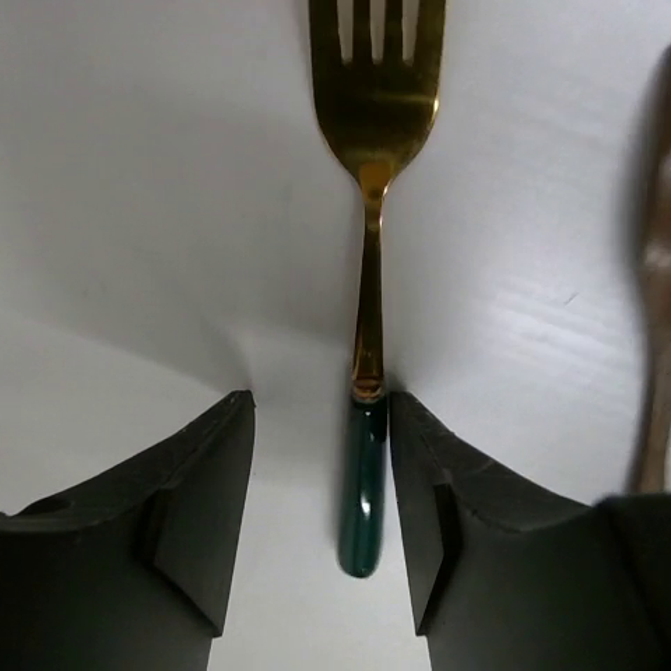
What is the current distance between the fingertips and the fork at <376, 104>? Roughly 3 inches
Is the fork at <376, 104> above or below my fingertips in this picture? Above
